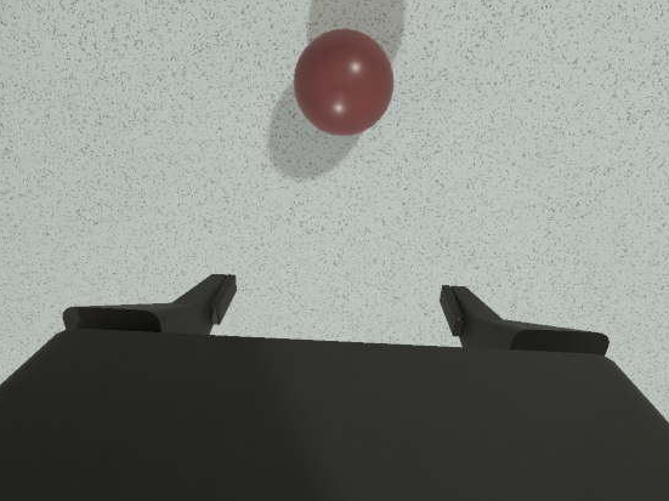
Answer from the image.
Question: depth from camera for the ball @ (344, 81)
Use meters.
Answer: about 0.195 m

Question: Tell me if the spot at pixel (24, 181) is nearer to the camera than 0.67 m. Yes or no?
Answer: yes

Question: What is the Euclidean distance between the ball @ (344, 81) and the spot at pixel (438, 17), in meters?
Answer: about 0.086 m

